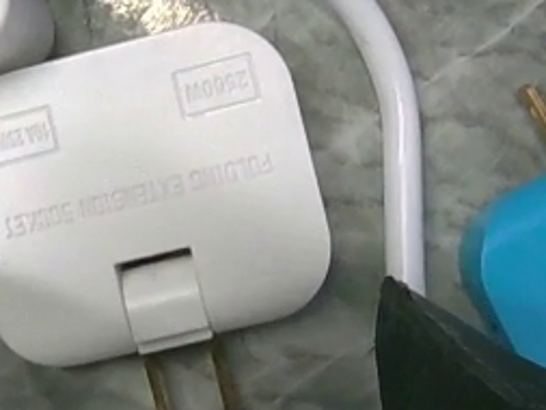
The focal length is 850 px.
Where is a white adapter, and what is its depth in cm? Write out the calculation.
Location: (137, 178)
Opposite edges: (103, 50), (177, 344)
Size in pixels = √((177 - 103)² + (344 - 50)²) = 303 px
Actual size ≈ 5.7 cm
Depth = focal length · actual size / size in pixels = 850 · 5.7 / 303 = 16.0 cm
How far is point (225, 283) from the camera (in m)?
0.160
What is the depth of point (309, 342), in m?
0.169
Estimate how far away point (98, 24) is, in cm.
17.2
